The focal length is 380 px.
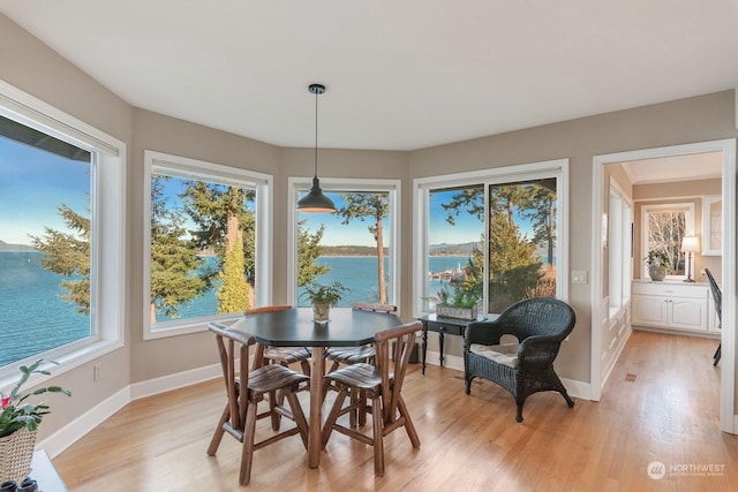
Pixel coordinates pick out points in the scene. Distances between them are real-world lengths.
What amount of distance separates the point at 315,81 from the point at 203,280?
238 centimetres

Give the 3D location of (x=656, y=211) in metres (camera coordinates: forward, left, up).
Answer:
(6.41, -4.92, 0.59)

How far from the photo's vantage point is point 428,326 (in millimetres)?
3951

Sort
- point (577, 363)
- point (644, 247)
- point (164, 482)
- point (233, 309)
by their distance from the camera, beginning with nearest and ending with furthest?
point (164, 482)
point (577, 363)
point (233, 309)
point (644, 247)

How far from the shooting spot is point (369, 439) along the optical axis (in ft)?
7.66

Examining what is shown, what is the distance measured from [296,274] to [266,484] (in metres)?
2.57

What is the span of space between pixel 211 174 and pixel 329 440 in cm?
277

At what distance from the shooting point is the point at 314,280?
4.64 m

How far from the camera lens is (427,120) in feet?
11.7

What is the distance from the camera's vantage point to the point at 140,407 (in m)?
3.15

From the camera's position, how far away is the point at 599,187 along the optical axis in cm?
337

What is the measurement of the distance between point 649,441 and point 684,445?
0.21 metres

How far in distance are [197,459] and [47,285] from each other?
1.57m

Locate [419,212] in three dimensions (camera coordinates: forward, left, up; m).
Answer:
(4.60, -0.62, 0.41)

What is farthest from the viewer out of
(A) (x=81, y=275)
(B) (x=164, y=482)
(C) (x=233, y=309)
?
(C) (x=233, y=309)

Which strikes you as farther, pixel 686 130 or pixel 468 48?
pixel 686 130

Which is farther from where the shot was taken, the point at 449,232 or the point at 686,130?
the point at 449,232

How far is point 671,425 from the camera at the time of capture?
9.48ft

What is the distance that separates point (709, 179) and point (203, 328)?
24.5ft

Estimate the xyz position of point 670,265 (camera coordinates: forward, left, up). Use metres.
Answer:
(6.29, -5.05, -0.33)

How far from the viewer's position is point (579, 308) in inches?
137

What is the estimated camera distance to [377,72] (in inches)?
101

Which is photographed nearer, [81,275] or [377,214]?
[81,275]
